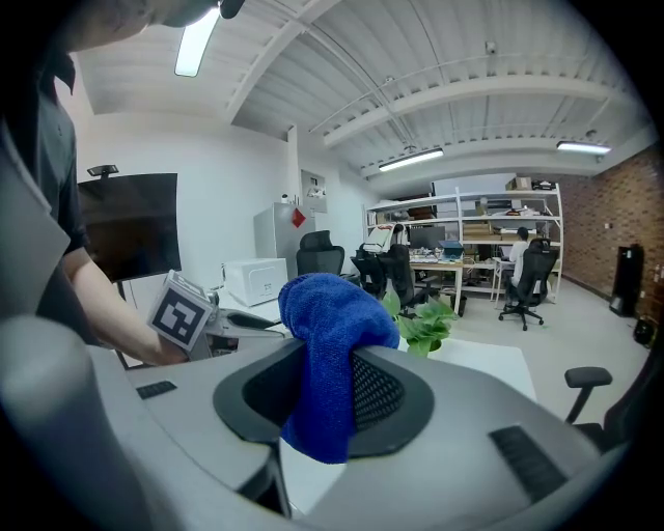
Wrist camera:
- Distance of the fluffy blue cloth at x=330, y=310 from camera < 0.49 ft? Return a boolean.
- true
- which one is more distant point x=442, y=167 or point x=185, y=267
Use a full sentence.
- Depth comparison of point x=442, y=167 and point x=185, y=267: the farther is point x=442, y=167.
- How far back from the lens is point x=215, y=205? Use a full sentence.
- From the lens, point x=215, y=205 is about 4.5 ft away.
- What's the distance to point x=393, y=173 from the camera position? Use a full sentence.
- Looking through the camera, point x=393, y=173 is about 11.0 ft away.
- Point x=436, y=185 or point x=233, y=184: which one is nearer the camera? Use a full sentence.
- Weighing point x=436, y=185 against point x=233, y=184 for camera distance, the nearer is point x=233, y=184.
